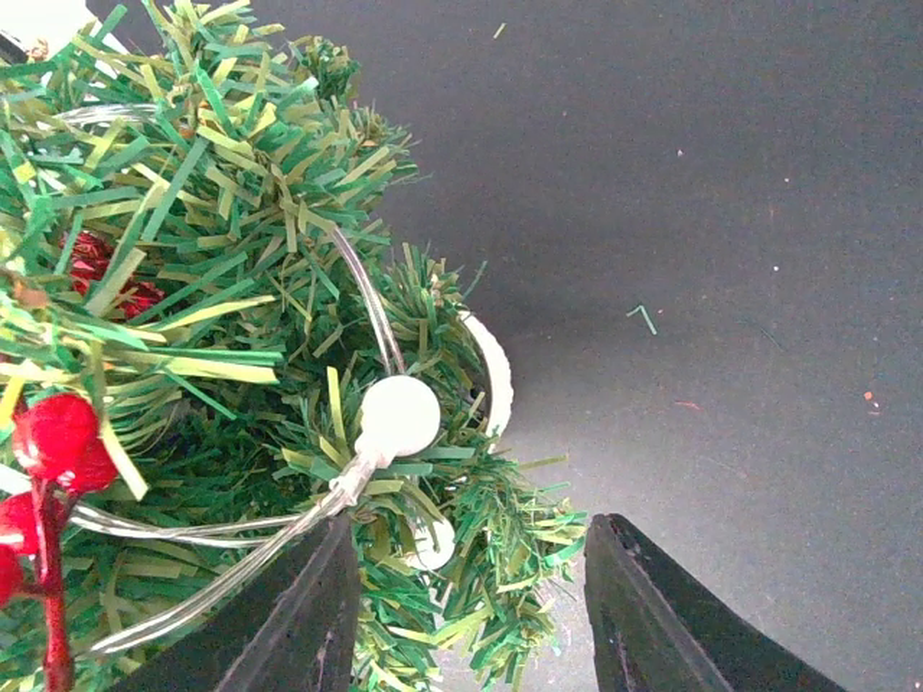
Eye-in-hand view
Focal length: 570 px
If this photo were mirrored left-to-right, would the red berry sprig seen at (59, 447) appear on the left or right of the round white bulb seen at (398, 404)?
Right

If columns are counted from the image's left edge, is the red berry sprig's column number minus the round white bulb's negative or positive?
Negative

